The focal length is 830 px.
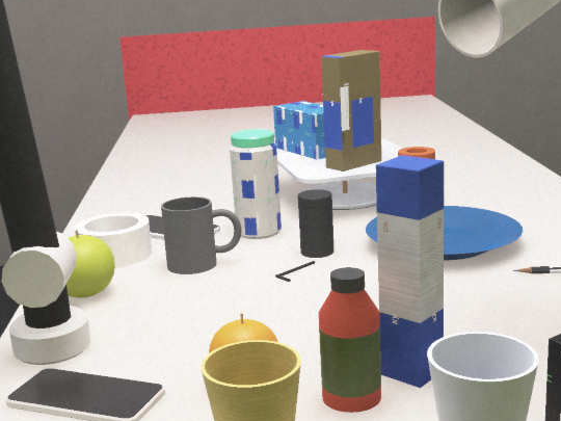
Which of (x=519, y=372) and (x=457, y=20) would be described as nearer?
(x=519, y=372)

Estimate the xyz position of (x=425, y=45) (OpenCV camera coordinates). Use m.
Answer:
(0.400, -0.456, 2.292)

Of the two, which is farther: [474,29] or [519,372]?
[474,29]

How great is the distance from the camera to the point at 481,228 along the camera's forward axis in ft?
3.848

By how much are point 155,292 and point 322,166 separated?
0.394 m

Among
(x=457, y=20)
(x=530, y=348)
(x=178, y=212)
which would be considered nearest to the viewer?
(x=530, y=348)

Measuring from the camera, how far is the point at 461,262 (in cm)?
107.1

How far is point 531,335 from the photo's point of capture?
86.0 centimetres

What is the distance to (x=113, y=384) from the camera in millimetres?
792

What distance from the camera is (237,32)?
2248 mm

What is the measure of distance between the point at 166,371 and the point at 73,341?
0.110 m

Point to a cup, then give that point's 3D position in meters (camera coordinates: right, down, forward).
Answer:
[254, 409], at (-0.020, 0.150, 0.626)

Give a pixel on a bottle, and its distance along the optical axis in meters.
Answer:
[349, 344], 0.715 meters

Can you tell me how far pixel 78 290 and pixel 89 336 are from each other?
0.120 meters

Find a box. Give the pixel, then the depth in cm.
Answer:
(300, 129), 137.5 cm

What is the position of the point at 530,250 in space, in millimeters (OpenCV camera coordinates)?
(331, 52, 1101)

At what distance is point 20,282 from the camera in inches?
32.82

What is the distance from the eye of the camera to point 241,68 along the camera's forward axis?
2.276 m

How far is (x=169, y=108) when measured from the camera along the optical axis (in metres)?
2.295

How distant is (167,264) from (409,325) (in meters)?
0.439
